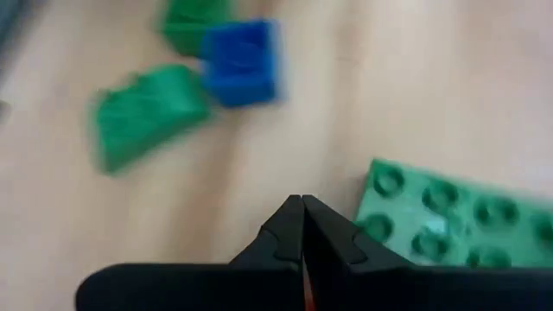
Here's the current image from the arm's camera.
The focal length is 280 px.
What's the distance from my viewpoint to the small green block near (193,15), in centimeters? No need to be exact.
15cm

What does the blue block near (238,48) measure across, in centimeters? No need to be exact.
3cm

What's the range from the camera to the blue block near (238,48), in centimeters? No need to be exact.
13cm

